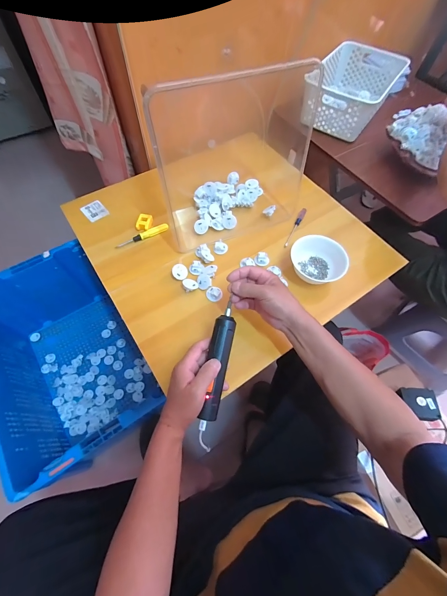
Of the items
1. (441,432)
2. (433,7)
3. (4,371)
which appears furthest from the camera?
(433,7)

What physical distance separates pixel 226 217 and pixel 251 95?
36.9cm

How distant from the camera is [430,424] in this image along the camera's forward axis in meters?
0.696

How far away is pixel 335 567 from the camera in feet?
0.815

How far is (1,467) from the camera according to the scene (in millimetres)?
550

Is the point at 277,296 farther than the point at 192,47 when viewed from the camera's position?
No

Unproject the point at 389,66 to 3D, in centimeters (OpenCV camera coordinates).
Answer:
(48.6, -68.0, 77.4)

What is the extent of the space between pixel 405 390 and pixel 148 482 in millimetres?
658

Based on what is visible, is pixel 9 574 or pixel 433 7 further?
pixel 433 7

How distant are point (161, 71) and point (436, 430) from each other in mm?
1091

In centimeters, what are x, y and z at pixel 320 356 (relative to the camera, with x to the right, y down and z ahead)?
(15.1, 9.1, 40.9)

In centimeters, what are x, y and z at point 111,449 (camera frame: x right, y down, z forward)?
(-36.5, 49.5, 86.0)

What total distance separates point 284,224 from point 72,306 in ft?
2.840

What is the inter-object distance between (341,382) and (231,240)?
378mm

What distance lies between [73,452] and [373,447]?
1.952ft

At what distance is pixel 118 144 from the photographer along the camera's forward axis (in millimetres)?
739

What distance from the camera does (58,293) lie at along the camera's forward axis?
968 mm

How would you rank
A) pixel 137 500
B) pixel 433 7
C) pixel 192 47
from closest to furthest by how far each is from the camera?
pixel 137 500 < pixel 192 47 < pixel 433 7

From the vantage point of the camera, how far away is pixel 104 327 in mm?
1010

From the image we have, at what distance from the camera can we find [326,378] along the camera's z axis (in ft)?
1.334

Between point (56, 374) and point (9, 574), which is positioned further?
point (56, 374)

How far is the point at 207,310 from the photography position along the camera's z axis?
531mm

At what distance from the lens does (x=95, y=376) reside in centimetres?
92.3
